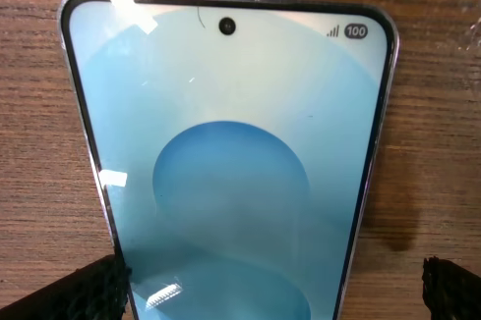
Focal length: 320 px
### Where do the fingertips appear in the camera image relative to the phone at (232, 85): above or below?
In the camera image, the fingertips are below the phone at (232, 85).

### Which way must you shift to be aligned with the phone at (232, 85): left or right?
I'd say left.

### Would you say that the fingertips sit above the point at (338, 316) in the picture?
Yes.

